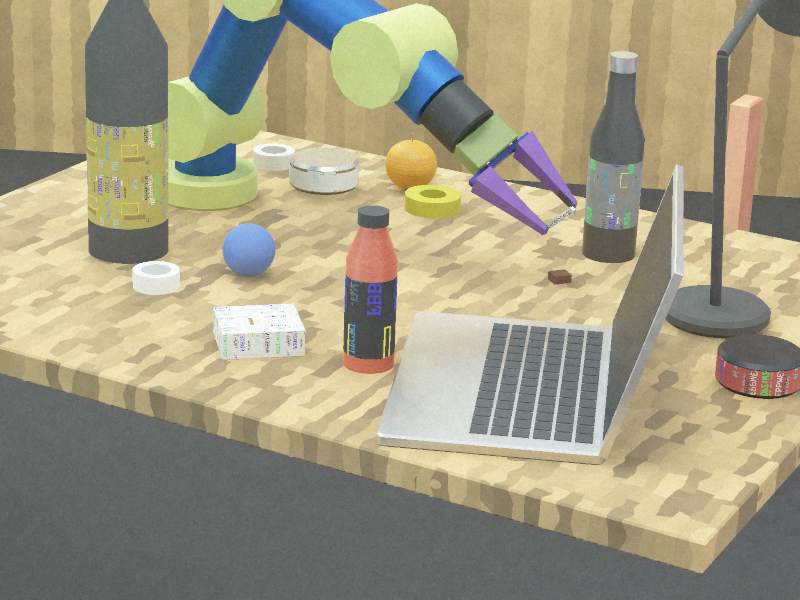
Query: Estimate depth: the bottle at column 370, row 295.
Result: 2.01 metres
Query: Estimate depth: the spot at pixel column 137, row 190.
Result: 2.26 metres
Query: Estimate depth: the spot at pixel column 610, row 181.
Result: 2.32 metres
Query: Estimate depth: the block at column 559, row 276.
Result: 2.28 metres
